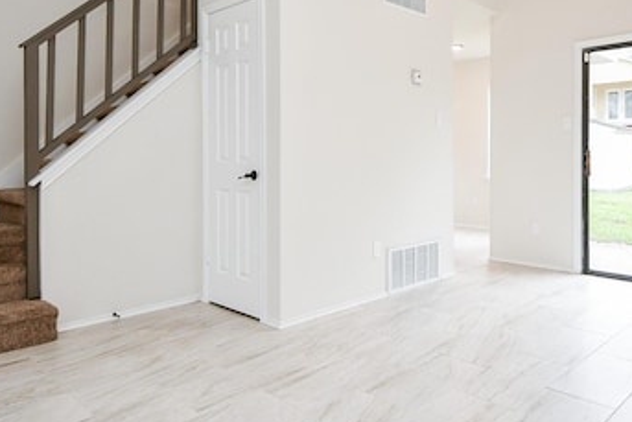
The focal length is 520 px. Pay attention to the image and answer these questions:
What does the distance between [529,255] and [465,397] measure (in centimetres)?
306

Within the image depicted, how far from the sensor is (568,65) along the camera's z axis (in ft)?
15.5

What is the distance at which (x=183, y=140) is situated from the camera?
4.04m

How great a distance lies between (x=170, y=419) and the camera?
8.16 ft

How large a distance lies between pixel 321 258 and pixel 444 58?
2.22 metres

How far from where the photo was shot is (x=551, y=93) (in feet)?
16.0

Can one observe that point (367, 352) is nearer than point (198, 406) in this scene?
No

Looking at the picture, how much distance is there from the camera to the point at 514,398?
2.54 meters

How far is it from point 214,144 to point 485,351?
2410 mm

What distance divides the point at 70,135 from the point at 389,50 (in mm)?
2404

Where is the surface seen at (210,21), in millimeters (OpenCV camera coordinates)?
(-811, -1496, 4009)

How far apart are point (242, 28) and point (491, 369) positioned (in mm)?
2767

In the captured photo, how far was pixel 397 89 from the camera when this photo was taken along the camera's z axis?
418cm

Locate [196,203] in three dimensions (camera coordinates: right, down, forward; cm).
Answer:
(-91, -8, 416)

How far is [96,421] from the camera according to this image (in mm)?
2499

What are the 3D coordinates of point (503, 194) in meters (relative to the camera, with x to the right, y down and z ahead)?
(1.99, -0.19, 5.33)

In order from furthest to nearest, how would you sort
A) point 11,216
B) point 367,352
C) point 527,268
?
point 527,268 → point 11,216 → point 367,352

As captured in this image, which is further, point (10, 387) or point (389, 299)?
point (389, 299)

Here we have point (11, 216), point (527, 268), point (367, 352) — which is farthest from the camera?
point (527, 268)

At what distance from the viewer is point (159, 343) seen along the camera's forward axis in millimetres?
3392

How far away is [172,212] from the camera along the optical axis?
404cm

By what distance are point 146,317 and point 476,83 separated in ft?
18.7

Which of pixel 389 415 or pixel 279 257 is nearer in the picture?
pixel 389 415
